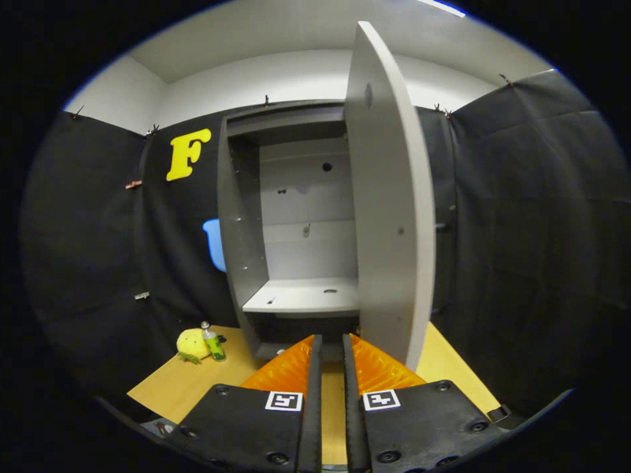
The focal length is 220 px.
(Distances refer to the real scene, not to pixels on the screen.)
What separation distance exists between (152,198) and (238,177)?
669 mm

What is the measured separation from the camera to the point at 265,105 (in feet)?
2.900

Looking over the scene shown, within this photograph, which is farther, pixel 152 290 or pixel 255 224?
pixel 152 290

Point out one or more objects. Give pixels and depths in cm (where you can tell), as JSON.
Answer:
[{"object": "small green bottle", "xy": [213, 345], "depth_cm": 59.7}, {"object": "pale shelf", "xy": [302, 295], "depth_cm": 58.7}, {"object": "wooden table", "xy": [196, 387]}, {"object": "shoe cabinet", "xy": [243, 230], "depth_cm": 59.6}]

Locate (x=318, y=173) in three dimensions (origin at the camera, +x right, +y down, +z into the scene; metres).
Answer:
(0.008, -0.256, 0.738)

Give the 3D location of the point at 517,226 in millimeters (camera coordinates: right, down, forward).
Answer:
(859, -62, 617)

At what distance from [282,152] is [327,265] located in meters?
0.505

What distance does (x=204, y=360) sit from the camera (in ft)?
2.015

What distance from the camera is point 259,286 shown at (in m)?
0.654

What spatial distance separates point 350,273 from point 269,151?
1.971 ft

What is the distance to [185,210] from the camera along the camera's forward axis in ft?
2.885

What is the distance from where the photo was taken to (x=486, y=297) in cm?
78.1

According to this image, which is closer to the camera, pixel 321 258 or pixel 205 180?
pixel 321 258

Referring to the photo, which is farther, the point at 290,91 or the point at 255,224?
the point at 290,91

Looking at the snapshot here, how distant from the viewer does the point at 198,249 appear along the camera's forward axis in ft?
2.913

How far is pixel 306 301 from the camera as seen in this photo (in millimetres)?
536

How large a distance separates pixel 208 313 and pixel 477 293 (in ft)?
4.464

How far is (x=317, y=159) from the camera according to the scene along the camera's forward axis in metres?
0.732
